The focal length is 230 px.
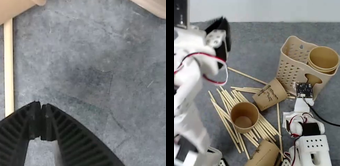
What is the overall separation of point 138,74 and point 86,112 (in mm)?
43

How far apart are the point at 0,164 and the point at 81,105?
83mm

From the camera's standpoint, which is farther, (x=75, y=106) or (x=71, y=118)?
(x=75, y=106)

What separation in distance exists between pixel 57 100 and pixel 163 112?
7.1cm

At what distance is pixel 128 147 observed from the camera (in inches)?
6.46

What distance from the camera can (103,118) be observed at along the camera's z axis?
16.2 centimetres

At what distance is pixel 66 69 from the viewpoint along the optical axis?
0.160m

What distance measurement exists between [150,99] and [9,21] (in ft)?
0.351

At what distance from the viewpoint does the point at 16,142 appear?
0.099 meters

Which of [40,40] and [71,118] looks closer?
[71,118]

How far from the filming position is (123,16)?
160 millimetres

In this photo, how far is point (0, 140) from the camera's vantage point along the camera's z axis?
9.7 cm

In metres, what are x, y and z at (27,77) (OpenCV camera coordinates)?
(-0.038, -0.004, 0.158)

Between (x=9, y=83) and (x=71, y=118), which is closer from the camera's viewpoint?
(x=71, y=118)

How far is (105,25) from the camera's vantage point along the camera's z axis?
0.160 meters

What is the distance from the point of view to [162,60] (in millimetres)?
163

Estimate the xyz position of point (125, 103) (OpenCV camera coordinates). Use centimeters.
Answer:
(2.9, 1.4, 16.3)

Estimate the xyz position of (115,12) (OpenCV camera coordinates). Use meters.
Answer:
(0.022, -0.048, 0.160)

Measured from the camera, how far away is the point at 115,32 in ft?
0.526

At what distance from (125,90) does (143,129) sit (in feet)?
0.093

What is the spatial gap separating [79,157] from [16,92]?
0.270 feet
